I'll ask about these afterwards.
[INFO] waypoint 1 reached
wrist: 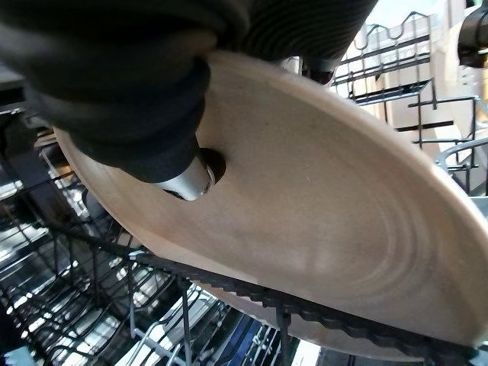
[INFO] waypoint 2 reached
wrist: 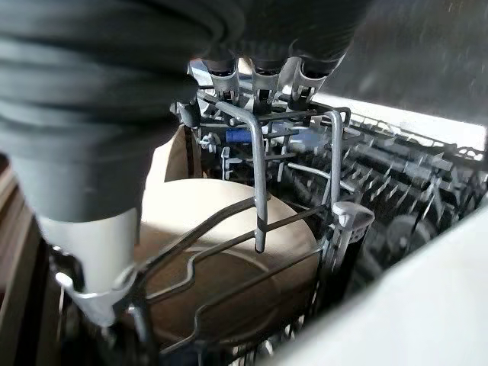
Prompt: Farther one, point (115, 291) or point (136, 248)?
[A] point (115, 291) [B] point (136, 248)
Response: B

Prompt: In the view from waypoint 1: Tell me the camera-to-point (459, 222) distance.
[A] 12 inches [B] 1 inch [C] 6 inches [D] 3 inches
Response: D

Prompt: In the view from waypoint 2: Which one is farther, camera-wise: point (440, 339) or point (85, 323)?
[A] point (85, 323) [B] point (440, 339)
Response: A

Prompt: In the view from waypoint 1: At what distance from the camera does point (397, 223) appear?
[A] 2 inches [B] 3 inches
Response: B

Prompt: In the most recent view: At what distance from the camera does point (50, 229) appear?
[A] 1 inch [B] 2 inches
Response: B

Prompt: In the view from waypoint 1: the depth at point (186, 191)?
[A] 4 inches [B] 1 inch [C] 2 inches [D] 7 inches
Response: A

